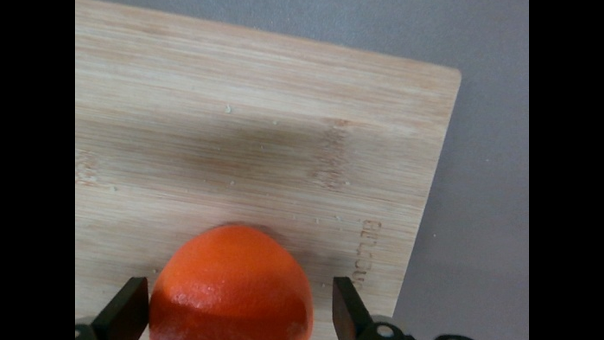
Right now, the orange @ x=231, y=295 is 0.033 metres from the gripper tips.
